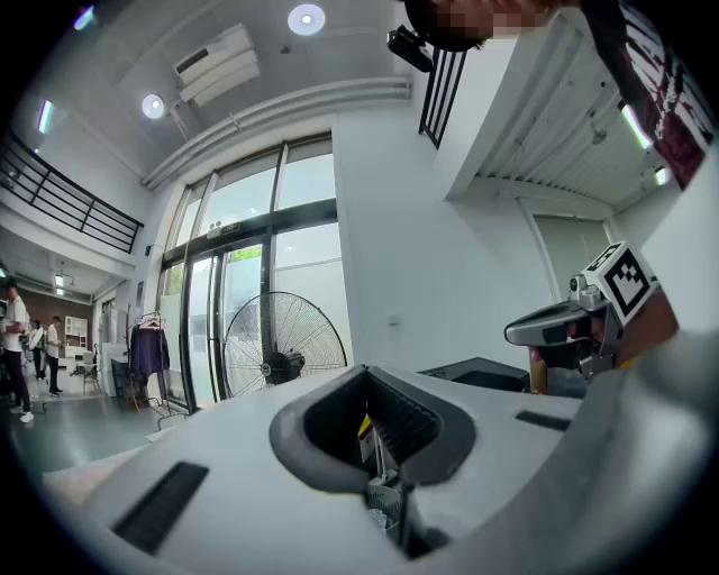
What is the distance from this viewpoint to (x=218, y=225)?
1.978m

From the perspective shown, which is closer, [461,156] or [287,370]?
[287,370]

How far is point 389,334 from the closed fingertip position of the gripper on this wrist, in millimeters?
1304

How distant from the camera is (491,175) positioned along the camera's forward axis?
5.001ft

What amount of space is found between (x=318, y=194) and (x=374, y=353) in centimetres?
201.1

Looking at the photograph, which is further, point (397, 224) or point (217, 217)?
point (217, 217)

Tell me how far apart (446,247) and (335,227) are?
1.261m

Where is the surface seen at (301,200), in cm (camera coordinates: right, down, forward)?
(-78.3, -112.6, 205.6)

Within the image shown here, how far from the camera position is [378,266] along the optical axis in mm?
1474

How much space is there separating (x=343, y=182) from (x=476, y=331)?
2.017 metres

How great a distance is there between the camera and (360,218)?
158.9 cm

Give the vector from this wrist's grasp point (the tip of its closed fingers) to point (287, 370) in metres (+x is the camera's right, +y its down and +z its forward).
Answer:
(-0.377, 0.377, 0.651)

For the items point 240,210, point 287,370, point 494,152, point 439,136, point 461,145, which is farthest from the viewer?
point 240,210

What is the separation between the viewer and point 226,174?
2396 mm

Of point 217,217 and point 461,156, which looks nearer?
point 461,156

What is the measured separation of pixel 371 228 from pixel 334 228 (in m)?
0.597

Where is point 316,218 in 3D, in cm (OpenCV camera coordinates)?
(-53.5, -80.5, 194.1)

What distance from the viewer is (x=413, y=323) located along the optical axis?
1349 mm

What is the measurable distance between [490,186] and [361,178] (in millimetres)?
1516

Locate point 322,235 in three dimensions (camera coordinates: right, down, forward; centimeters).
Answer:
(-44.8, -59.3, 195.7)

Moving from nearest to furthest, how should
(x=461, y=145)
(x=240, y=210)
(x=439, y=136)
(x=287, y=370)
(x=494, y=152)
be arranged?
(x=287, y=370) → (x=461, y=145) → (x=494, y=152) → (x=439, y=136) → (x=240, y=210)

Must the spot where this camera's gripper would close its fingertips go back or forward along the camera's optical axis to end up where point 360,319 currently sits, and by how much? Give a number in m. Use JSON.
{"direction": "forward", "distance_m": 1.271}

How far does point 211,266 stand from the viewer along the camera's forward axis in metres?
1.913

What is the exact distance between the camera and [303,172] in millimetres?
2195

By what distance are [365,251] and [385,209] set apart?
49.9 centimetres

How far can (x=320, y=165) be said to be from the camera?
219.9cm

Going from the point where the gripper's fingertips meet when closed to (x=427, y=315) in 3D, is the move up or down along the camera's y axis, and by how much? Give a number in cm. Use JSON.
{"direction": "down", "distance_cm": 20.2}
